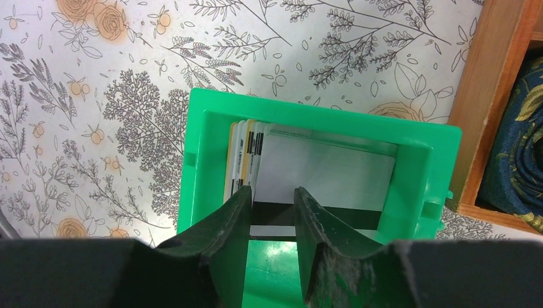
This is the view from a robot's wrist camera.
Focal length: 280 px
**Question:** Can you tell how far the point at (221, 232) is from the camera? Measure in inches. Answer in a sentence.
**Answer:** In camera coordinates, the point at (221, 232) has a depth of 3 inches.

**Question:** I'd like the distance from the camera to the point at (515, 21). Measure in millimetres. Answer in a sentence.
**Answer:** From the viewpoint of this photo, the point at (515, 21) is 125 millimetres away.

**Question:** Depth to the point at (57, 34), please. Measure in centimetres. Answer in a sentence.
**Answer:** Measured from the camera, the point at (57, 34) is 24 centimetres away.

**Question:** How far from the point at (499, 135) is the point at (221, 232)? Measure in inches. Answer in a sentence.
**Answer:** distance from the point at (221, 232) to the point at (499, 135) is roughly 5 inches

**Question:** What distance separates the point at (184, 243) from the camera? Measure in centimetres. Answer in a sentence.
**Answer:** The depth of the point at (184, 243) is 7 centimetres.

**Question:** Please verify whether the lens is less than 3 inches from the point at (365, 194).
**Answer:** nope

